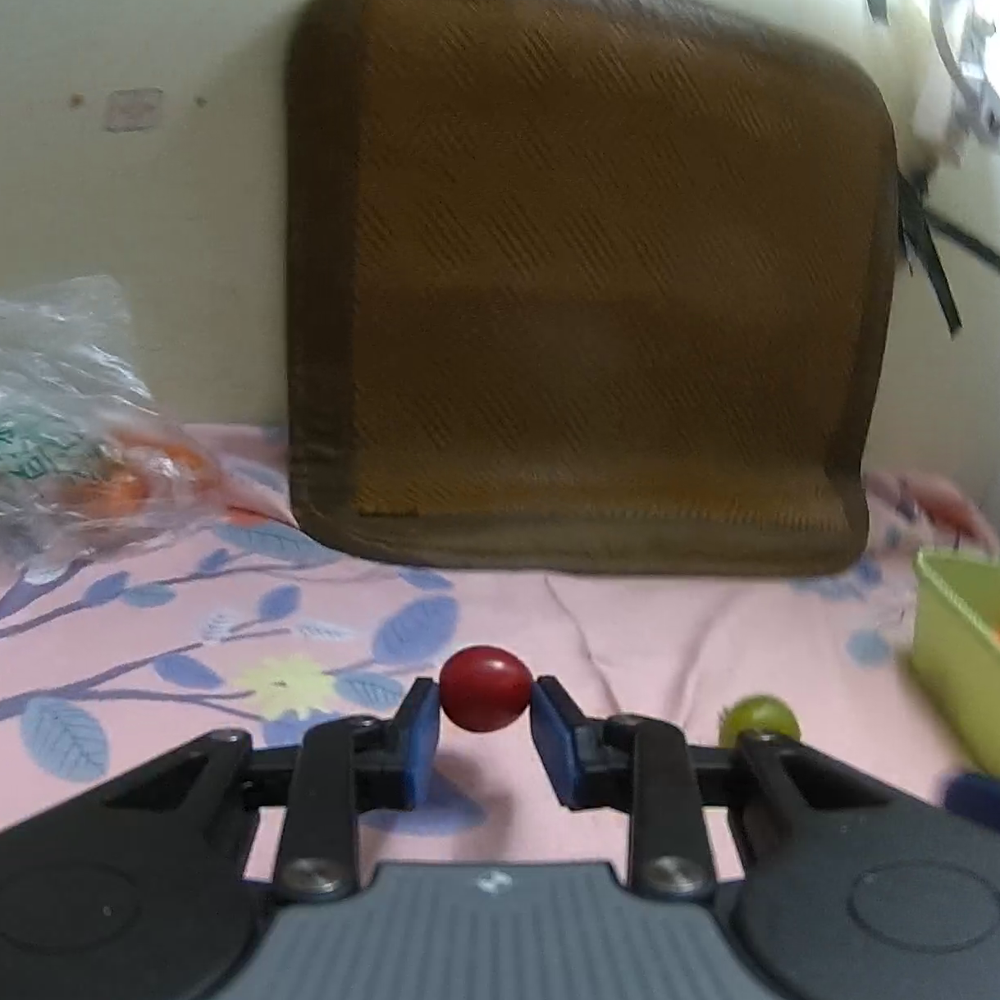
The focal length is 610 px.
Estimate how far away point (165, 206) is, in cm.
25.1
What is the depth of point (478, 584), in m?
0.271
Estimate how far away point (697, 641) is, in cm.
25.5
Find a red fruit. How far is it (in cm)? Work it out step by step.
Pixel: (485, 690)
Opposite edges: (475, 733), (492, 647)
Apparent size = sqrt((492 - 475)**2 + (733 - 647)**2) = 88 px
Physical size ~ 2.2 cm
Depth = focal length * physical size / apparent size = 610 * 2.2 / 88 = 15.2 cm
